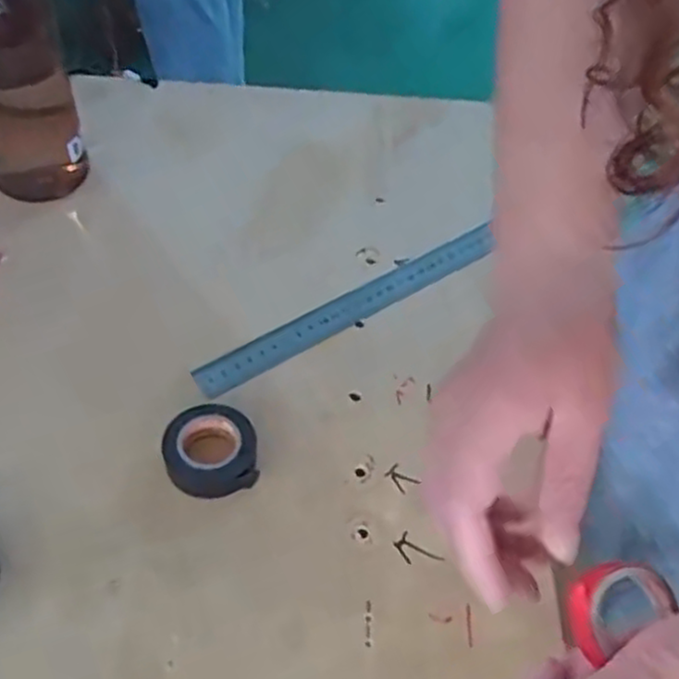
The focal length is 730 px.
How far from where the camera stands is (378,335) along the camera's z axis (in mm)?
512

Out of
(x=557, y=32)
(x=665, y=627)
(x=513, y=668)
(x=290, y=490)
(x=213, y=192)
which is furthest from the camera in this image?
(x=213, y=192)

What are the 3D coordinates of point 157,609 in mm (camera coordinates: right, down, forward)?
(-95, 141, 373)

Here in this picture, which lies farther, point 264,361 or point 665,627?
point 264,361

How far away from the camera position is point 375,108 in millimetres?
652

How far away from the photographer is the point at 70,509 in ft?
1.34

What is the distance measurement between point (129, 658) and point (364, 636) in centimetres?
12.0

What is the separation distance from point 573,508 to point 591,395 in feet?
0.14

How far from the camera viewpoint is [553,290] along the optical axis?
30.0 centimetres

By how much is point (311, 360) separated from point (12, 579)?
22.5cm

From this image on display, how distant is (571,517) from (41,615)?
267mm

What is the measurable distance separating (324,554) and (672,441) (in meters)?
0.22

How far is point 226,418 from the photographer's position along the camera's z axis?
1.410ft

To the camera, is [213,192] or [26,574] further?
[213,192]

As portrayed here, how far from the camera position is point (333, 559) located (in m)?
0.40

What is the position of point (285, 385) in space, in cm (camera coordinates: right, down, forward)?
(-3.6, 3.0, 47.5)

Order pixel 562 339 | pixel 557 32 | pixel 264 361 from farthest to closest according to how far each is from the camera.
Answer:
pixel 264 361 → pixel 557 32 → pixel 562 339

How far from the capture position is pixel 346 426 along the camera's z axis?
1.508 ft

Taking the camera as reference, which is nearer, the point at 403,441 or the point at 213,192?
the point at 403,441

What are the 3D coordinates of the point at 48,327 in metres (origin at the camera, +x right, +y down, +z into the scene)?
(-0.203, -0.009, 0.495)

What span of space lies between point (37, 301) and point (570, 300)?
37.2cm

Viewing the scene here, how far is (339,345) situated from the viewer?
50.2cm

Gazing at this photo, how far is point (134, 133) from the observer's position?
2.053ft
